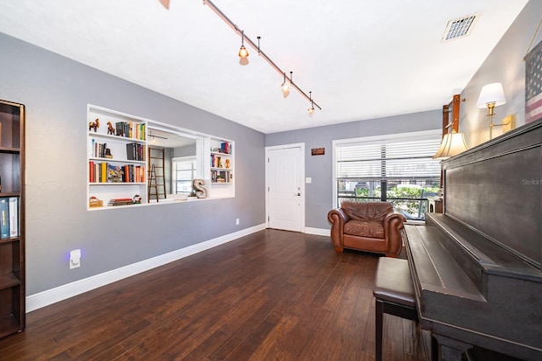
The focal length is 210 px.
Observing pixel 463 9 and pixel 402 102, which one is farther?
pixel 402 102

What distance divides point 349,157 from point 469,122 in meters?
2.10

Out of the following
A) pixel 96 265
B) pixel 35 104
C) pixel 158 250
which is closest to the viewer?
pixel 35 104

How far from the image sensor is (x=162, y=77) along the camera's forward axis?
2.67 meters

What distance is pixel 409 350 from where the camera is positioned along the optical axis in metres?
1.52

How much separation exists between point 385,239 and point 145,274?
11.6ft

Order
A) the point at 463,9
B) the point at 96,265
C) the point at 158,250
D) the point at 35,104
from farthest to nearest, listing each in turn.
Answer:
the point at 158,250, the point at 96,265, the point at 35,104, the point at 463,9

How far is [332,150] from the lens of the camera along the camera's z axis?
15.5 ft

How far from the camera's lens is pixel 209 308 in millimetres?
2049

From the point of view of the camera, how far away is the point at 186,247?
3.46 m

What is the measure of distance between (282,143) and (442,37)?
365 centimetres

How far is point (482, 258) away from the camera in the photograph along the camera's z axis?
0.80 meters

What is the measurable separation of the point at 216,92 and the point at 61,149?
74.8 inches

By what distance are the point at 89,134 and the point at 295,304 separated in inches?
118

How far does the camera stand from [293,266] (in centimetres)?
304

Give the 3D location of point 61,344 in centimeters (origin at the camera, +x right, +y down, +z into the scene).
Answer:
(-160, 126, 162)

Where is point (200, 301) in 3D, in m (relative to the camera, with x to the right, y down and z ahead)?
(-0.73, 1.25, 2.17)

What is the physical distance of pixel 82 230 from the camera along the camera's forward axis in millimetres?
2374

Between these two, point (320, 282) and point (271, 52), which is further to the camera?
point (320, 282)

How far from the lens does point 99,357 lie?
1501 mm

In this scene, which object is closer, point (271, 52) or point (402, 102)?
point (271, 52)

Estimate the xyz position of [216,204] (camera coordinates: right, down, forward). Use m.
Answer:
(-1.04, 0.46, 4.08)

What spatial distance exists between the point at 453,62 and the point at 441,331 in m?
2.78
